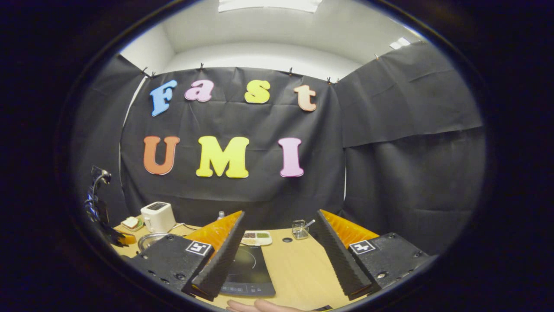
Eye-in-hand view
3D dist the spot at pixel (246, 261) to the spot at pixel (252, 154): 74.8 cm
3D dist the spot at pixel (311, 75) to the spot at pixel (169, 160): 167.2 cm
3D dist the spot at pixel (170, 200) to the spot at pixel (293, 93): 141.0 cm
